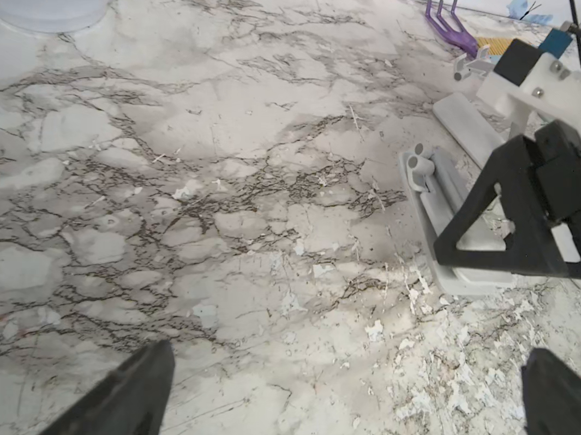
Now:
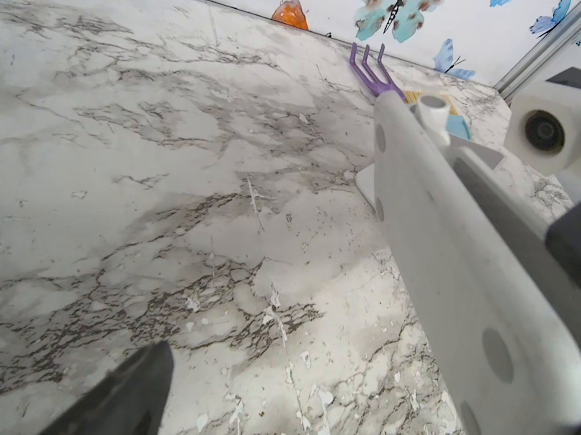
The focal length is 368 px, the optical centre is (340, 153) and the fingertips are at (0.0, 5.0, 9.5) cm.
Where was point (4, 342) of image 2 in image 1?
[225, 188]
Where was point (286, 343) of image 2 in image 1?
[385, 212]
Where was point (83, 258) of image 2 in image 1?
[256, 149]
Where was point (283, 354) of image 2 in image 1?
[383, 218]
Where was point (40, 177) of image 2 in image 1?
[226, 102]
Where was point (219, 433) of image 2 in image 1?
[346, 254]
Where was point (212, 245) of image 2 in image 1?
[330, 148]
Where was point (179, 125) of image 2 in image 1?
[300, 69]
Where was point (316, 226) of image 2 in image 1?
[402, 141]
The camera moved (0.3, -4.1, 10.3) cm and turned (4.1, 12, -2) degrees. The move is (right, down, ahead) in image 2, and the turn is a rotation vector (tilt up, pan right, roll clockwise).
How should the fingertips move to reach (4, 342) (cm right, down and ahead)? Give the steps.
Same point in image 1: (225, 188)
Lens distortion: small
Corrected for the turn = (225, 188) rotated by (-4.1, -12, 2) degrees = (130, 214)
Shift in y = 214 - 342 = -128 px
Pixels from centre = 214 - 153 = 61 px
Depth = (focal length * move down - pixels from centre * move ahead) / shift = (368 * (-4.1) - 61 * 10.3) / (-128) = (-1508.8 - 628.3) / (-128) = -2137.1 / (-128) = 16.7 cm
Right of the camera ~ -15.4 cm
Down from the camera ~ 8.0 cm
From the fingertips = (right, down, depth) - fingertips = (-15.4, 8.0, 16.7) - (0.0, 5.0, 9.5) = (-15.4, 3.0, 7.2) cm
Is that point where the fingertips would close? no
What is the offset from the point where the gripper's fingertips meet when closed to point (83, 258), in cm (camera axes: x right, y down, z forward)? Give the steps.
Same point in image 1: (256, 149)
Lens distortion: small
Corrected for the turn = (256, 149) rotated by (-4.1, -12, 2) degrees = (169, 172)
Shift in x = 169 - 83 = 86 px
Pixels from centre = 169 - 340 = -171 px
Depth = (focal length * move right - pixels from centre * move ahead) / shift = (368 * 0.3 - (-171) * 10.3) / 86 = (110.4 - (-1761.3)) / 86 = 1871.7 / 86 = 21.8 cm
Right of the camera ~ -15.4 cm
Down from the camera ~ 5.8 cm
From the fingertips = (right, down, depth) - fingertips = (-15.4, 5.8, 21.8) - (0.0, 5.0, 9.5) = (-15.4, 0.8, 12.3) cm
Is that point where the fingertips would close? no
